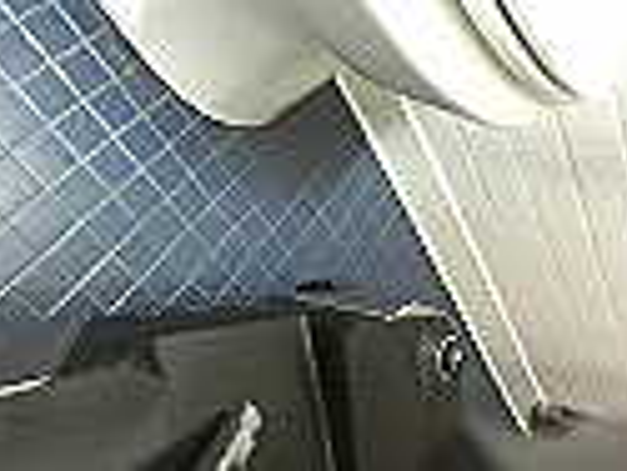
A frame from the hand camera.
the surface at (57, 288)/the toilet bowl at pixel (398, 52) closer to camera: toilet bowl at pixel (398, 52)
